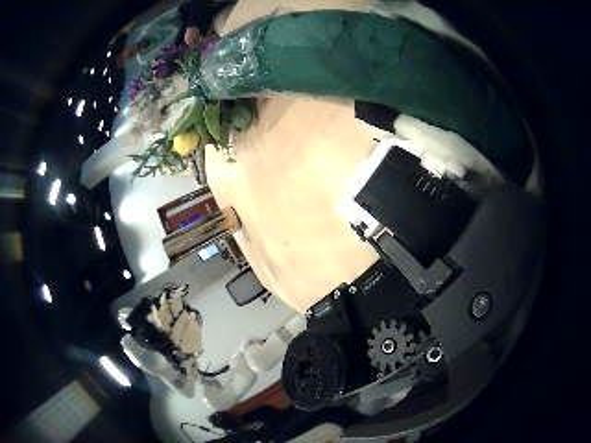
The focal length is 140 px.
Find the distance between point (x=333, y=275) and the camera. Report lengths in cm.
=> About 21.9 cm.
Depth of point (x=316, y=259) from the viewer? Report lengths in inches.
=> It's roughly 9.3 in from the lens.
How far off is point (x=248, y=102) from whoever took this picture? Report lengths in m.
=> It's roughly 0.172 m from the lens.
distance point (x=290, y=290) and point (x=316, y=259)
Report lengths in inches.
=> Best guess: 11.0 in.
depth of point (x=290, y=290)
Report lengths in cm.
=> 44.6 cm from the camera.
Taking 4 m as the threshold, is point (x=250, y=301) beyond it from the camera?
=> no
